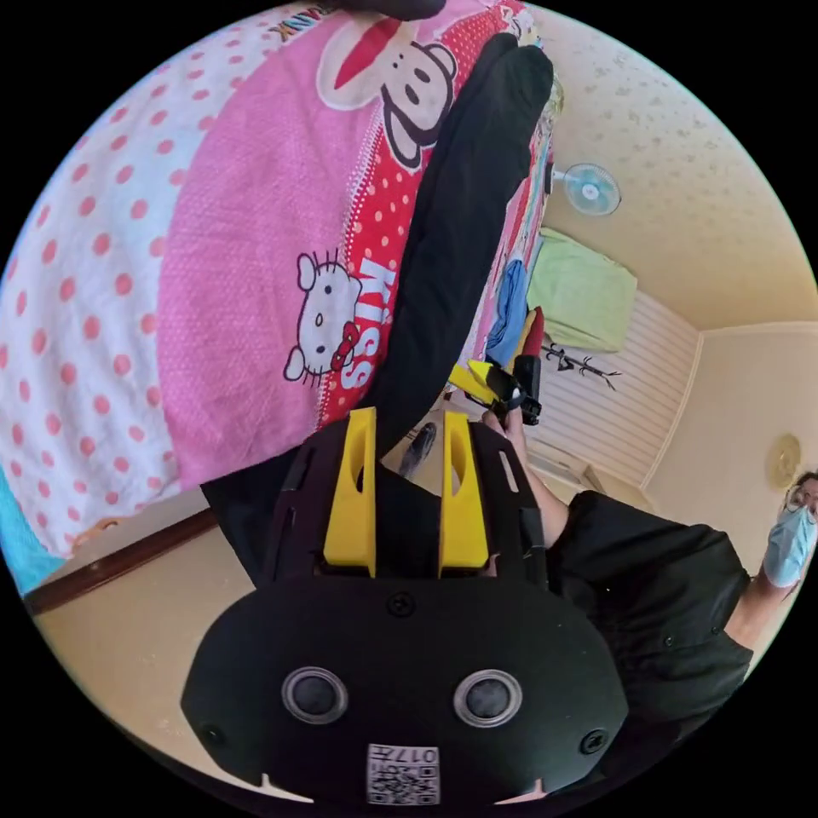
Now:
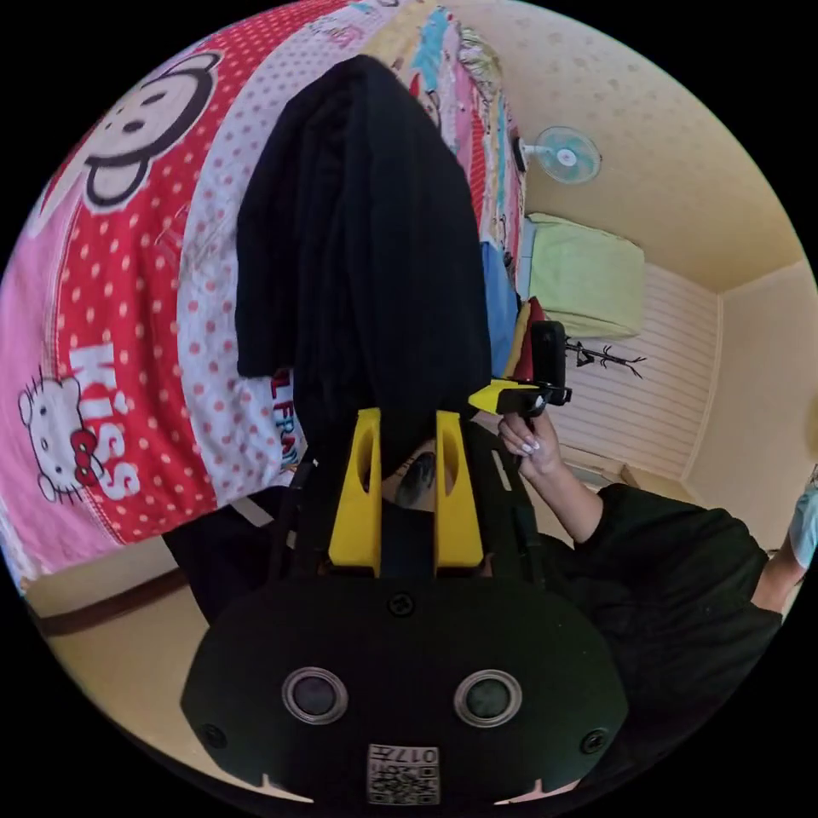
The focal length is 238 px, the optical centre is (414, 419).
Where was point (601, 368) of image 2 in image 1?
[578, 375]
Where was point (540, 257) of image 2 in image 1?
[542, 268]
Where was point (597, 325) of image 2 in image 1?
[582, 337]
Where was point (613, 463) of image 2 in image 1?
[578, 462]
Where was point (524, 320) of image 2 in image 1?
[529, 325]
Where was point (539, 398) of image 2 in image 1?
moved
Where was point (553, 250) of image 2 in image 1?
[555, 265]
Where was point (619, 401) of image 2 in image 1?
[591, 407]
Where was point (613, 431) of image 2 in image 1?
[582, 433]
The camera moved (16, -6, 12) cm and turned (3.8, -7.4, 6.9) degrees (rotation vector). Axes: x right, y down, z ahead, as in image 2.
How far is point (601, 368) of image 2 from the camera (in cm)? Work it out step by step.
Match in image 1: (578, 375)
Lens distortion: too large to triangulate
Estimated depth ≈ 160.0 cm
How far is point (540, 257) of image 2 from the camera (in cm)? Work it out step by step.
Match in image 1: (542, 268)
Lens distortion: too large to triangulate
Estimated depth ≈ 138.0 cm
